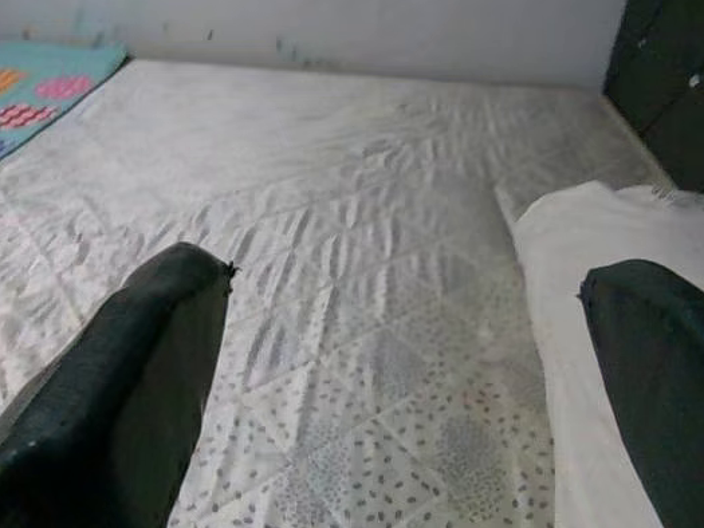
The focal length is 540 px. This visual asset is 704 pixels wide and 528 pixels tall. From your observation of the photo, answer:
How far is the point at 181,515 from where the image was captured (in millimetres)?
475

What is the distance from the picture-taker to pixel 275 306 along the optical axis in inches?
27.11

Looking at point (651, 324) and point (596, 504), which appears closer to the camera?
point (651, 324)

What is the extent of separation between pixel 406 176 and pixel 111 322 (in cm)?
92.5

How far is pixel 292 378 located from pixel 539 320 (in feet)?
0.91

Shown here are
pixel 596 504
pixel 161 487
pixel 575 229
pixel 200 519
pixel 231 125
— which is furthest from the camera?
pixel 231 125

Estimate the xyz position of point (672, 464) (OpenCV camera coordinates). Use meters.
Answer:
(0.045, 0.028, 0.077)

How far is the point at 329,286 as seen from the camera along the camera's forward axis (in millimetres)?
724

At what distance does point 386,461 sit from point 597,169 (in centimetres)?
73.5

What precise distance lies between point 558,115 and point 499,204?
422 mm

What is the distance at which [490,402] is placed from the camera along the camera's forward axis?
1.928 feet

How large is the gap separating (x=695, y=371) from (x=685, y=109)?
41.67 inches

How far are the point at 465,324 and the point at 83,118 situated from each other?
907mm

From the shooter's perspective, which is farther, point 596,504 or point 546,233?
point 546,233

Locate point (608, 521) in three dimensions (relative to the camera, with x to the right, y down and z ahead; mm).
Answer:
(179, 180, 384)

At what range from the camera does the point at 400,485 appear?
50.2cm

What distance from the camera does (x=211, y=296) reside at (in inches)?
3.54

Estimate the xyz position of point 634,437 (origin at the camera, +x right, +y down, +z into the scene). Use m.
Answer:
(0.045, 0.028, 0.088)

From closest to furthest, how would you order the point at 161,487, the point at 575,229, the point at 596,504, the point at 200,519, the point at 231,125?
the point at 161,487, the point at 596,504, the point at 200,519, the point at 575,229, the point at 231,125

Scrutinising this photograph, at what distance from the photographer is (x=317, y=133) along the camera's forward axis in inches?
43.51

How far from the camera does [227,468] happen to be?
512mm

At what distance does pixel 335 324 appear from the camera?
666 millimetres

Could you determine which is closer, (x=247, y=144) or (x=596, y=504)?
(x=596, y=504)
